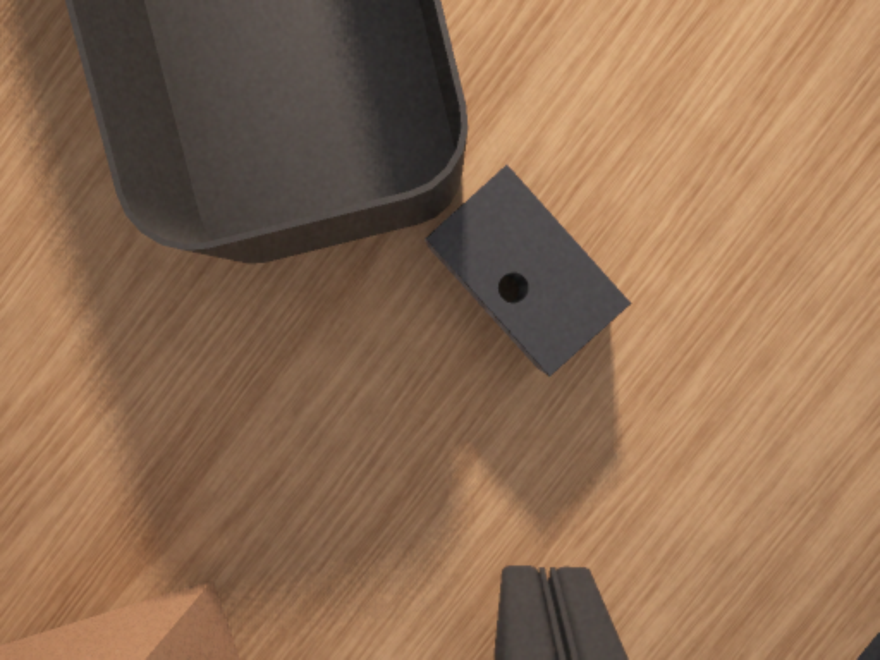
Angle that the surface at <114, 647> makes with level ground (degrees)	90°
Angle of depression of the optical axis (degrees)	88°
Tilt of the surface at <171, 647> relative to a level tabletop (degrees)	90°
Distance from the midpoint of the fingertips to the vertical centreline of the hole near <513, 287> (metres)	0.06 m
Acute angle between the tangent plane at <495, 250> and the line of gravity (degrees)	90°
